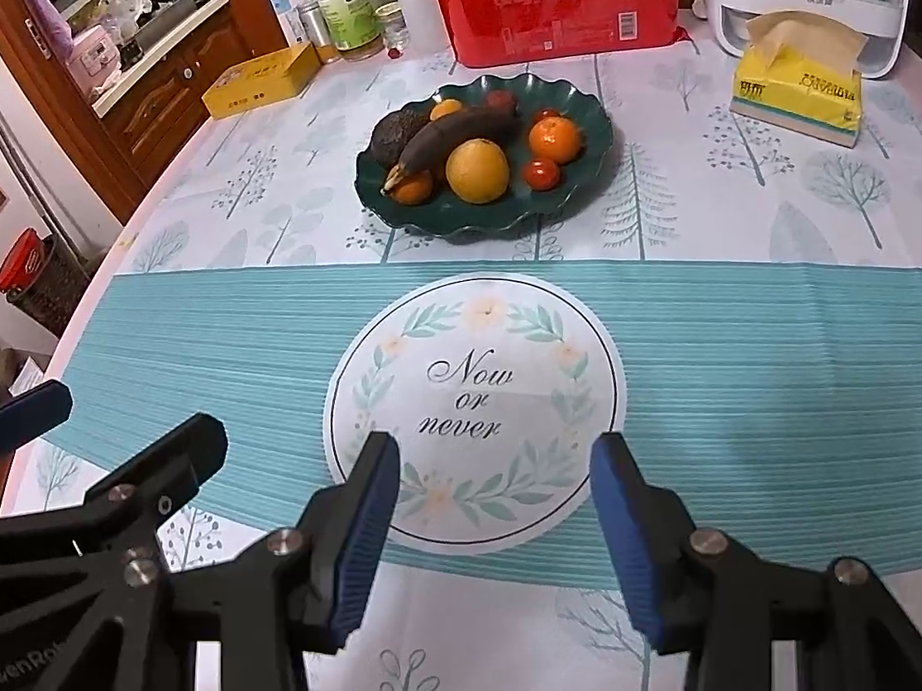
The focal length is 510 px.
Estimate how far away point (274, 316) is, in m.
0.402
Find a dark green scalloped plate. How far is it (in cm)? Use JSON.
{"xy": [443, 216], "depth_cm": 42.2}
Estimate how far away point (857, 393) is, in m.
0.265
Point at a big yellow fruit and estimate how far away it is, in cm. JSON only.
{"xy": [475, 167], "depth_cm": 39.6}
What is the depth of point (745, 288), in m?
0.330
